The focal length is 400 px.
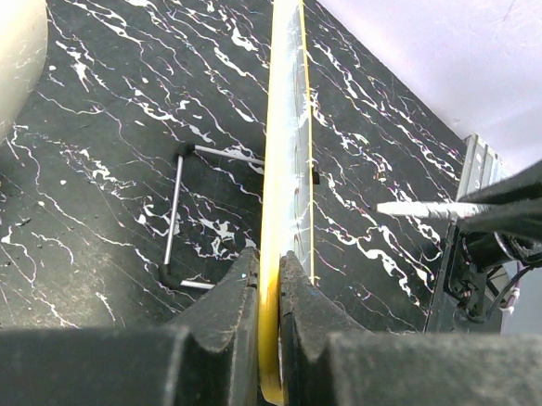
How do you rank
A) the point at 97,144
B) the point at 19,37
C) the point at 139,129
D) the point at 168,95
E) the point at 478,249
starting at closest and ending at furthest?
the point at 19,37 < the point at 97,144 < the point at 139,129 < the point at 168,95 < the point at 478,249

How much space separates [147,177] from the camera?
392 mm

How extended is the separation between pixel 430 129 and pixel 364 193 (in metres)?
0.26

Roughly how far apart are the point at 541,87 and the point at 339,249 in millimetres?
501

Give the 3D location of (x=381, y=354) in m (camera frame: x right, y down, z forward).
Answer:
(0.009, 0.012, 0.032)

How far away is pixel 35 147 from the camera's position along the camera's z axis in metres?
0.35

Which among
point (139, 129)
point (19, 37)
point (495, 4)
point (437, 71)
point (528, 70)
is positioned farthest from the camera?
point (437, 71)

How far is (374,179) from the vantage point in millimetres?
571

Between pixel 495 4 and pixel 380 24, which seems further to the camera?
pixel 380 24

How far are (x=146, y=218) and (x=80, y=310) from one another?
0.326 feet

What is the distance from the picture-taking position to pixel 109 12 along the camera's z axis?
0.46 meters

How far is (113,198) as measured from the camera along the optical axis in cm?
36.5

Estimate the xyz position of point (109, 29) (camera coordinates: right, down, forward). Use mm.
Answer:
(-180, -193, 448)

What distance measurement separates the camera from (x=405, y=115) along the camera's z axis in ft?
2.27

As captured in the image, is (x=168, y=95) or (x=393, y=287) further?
(x=393, y=287)

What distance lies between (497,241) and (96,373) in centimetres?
61.5

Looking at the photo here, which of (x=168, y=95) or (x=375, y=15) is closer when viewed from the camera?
(x=168, y=95)

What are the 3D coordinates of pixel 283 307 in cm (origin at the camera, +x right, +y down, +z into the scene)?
(0.3, 2.4, 9.2)

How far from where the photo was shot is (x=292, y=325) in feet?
0.26

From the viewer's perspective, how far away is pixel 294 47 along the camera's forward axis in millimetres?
177

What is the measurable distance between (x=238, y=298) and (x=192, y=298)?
0.28 metres

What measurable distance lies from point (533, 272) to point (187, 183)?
24.43 inches

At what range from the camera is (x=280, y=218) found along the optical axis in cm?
13.5
